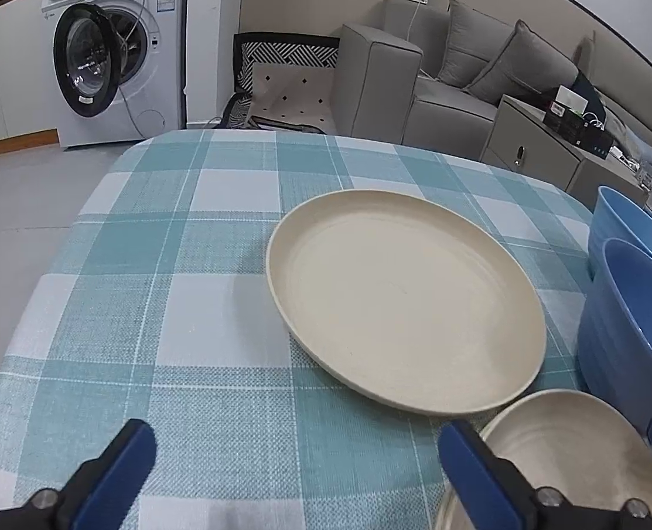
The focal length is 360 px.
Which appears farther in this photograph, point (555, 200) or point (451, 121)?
point (451, 121)

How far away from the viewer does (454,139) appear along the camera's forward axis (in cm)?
123.0

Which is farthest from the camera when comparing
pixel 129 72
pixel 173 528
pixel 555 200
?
pixel 129 72

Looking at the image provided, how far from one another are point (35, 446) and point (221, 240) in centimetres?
18.9

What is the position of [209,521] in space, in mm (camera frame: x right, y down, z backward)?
(-50, 110, -120)

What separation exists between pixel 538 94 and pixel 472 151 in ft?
1.63

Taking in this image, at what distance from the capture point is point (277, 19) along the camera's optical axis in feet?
5.05

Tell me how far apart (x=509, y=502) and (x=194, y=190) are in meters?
0.32

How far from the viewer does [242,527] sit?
4.77 inches

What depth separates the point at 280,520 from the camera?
12.7 centimetres

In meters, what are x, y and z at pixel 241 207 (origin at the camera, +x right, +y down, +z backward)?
(-0.070, -0.050, -0.295)

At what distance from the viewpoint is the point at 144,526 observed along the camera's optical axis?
11.0 cm

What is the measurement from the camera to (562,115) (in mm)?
683

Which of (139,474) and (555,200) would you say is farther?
(555,200)

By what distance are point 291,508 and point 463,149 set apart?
1367 mm

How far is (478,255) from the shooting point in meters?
0.28

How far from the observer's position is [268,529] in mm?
123
